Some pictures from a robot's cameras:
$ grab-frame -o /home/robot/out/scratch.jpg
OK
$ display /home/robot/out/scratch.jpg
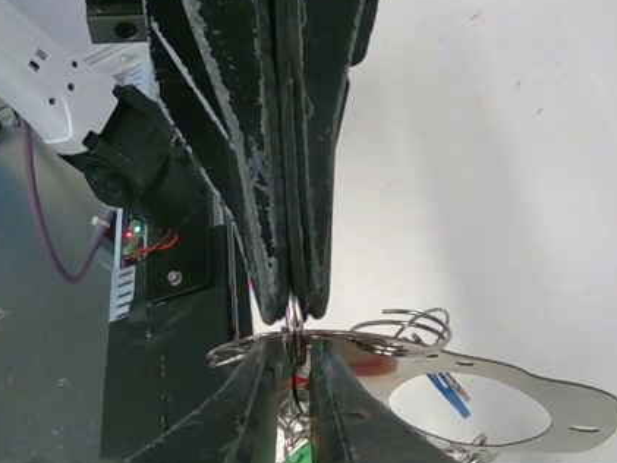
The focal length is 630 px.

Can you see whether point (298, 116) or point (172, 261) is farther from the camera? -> point (172, 261)
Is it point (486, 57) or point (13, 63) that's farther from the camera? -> point (486, 57)
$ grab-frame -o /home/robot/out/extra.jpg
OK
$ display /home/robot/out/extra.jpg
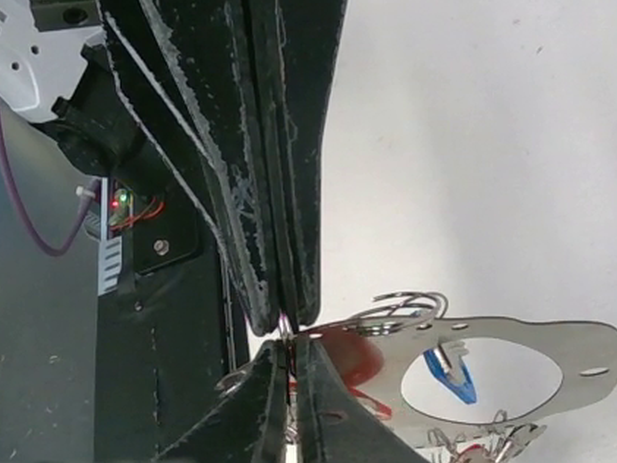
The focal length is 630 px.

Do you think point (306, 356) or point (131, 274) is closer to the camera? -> point (306, 356)
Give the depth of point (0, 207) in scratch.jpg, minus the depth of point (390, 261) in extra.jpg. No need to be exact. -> 302 millimeters
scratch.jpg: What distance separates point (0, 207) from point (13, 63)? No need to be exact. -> 356 millimeters
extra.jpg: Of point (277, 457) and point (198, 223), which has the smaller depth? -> point (277, 457)
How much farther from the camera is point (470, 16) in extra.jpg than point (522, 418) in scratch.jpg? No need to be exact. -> 120 millimeters
